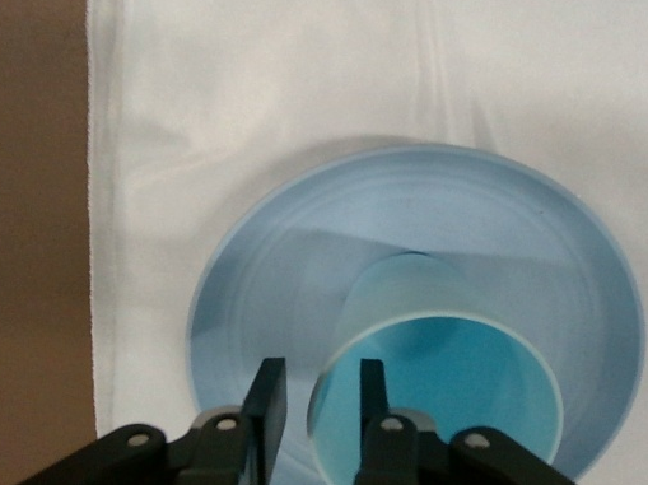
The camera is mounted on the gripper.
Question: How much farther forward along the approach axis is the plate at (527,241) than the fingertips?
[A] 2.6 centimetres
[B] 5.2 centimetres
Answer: [B]

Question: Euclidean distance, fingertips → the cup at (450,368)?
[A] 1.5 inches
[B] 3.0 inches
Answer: [B]

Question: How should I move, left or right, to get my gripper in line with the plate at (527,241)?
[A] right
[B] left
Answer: [A]

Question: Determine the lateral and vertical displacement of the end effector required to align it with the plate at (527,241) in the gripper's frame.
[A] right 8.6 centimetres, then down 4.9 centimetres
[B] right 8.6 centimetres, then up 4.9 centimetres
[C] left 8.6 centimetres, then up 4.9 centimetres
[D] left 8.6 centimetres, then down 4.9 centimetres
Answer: [B]

